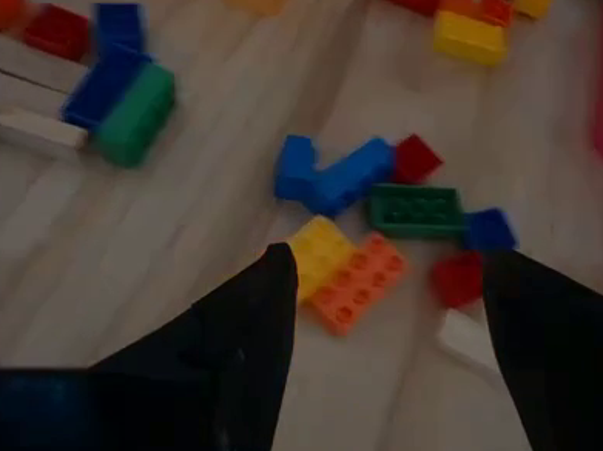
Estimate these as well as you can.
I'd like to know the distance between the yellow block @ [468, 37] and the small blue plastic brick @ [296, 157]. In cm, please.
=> 21 cm
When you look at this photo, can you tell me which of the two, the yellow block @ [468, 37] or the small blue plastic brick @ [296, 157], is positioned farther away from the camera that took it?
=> the yellow block
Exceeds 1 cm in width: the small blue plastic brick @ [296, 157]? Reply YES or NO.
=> YES
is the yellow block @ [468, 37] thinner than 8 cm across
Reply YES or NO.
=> YES
